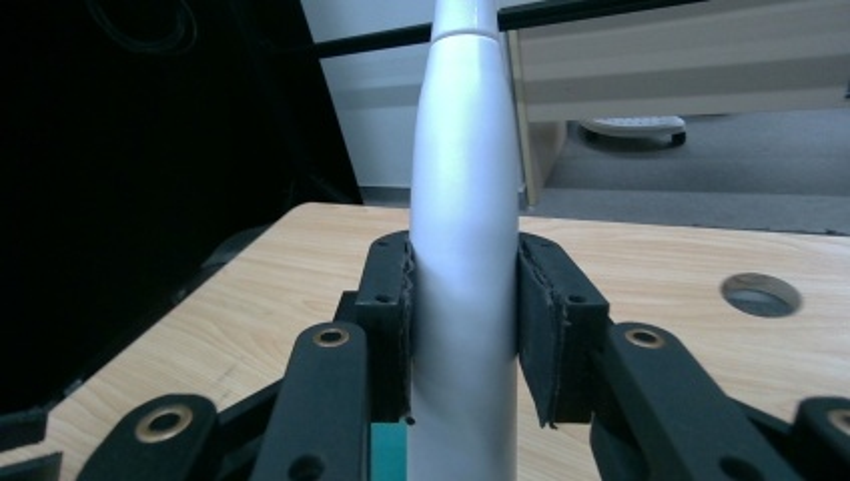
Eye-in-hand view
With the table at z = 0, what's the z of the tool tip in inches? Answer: The tool tip's height over the table is 8in.
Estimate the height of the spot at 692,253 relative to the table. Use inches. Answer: The spot at 692,253 is 0in above the table.
